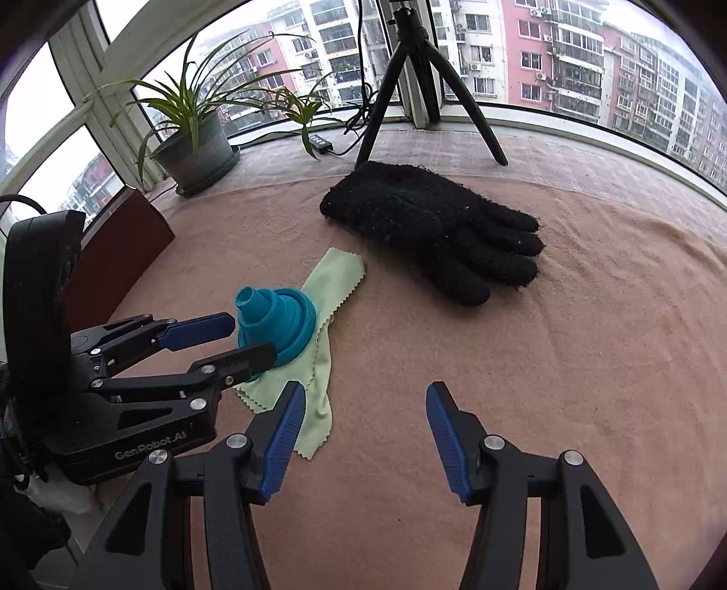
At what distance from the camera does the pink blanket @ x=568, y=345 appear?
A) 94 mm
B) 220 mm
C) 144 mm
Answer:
C) 144 mm
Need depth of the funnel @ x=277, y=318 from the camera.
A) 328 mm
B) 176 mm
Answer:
B) 176 mm
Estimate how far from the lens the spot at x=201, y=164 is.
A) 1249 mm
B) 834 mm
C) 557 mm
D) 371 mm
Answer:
D) 371 mm
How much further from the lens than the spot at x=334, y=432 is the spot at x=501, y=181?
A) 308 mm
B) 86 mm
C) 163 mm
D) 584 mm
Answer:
B) 86 mm
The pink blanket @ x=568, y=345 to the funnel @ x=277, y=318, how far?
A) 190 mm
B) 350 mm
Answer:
A) 190 mm
